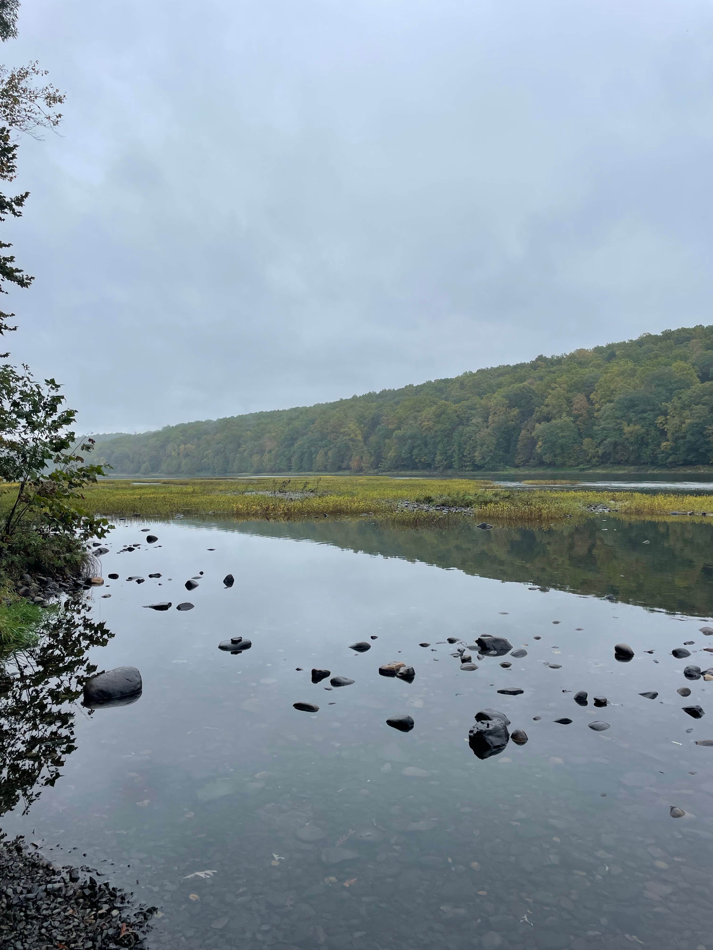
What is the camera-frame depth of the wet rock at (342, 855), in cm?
592.2
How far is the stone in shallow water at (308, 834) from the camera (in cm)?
626.6
